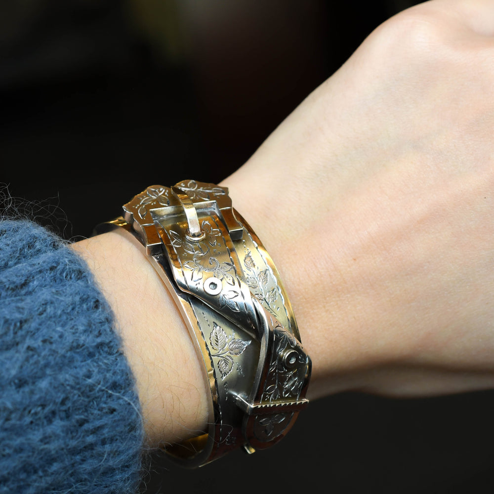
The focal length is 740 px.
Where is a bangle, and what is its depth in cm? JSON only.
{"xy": [224, 314], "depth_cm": 15.6}
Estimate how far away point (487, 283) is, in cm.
17.8
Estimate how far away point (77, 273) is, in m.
0.156
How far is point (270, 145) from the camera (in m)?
0.205
